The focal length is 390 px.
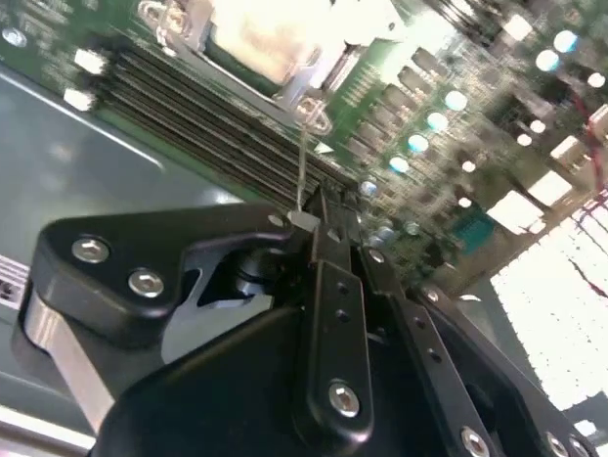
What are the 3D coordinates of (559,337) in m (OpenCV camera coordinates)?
(0.107, 0.045, 0.160)

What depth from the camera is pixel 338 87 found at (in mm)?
188

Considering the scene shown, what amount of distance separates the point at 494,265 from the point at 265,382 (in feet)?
0.59

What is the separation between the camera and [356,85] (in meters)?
0.19

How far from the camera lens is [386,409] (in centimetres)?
7.2

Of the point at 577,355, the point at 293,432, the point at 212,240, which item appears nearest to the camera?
the point at 293,432

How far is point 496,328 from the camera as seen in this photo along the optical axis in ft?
0.62

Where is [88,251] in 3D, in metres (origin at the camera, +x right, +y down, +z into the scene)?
(-0.039, 0.004, 0.070)

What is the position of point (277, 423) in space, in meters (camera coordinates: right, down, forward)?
(-0.004, 0.031, 0.061)

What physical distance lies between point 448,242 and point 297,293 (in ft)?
0.54

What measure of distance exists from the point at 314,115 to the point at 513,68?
0.10 m

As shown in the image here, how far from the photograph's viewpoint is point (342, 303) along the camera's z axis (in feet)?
0.28

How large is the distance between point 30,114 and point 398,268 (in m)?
0.22

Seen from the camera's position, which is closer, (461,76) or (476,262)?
(461,76)

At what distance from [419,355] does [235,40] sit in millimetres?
154

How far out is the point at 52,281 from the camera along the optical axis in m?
0.07

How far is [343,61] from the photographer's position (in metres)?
0.18

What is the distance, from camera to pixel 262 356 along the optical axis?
0.07 metres

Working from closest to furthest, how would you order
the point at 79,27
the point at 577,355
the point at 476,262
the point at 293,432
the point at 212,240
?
1. the point at 293,432
2. the point at 212,240
3. the point at 577,355
4. the point at 79,27
5. the point at 476,262

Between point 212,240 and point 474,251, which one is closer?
point 212,240

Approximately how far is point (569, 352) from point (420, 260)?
0.10m

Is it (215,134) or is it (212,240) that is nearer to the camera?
(212,240)

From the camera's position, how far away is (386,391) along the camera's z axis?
76mm
